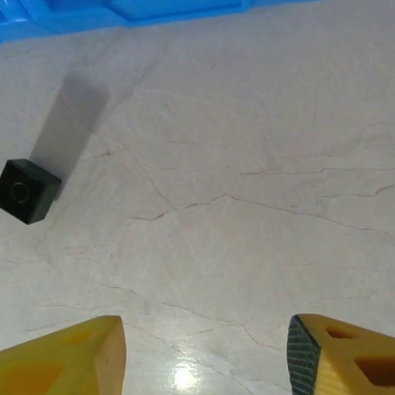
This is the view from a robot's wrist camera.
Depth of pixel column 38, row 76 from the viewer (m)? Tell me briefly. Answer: Depth: 0.272 metres.
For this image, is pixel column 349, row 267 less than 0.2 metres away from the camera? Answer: no
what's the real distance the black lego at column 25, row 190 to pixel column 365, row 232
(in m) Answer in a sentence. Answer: I'd say 0.215 metres.
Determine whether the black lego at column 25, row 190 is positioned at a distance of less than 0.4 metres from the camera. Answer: yes
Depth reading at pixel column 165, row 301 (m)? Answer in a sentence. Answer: Its depth is about 0.277 metres.
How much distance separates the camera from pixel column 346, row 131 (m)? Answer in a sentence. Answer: It's 0.242 metres away.
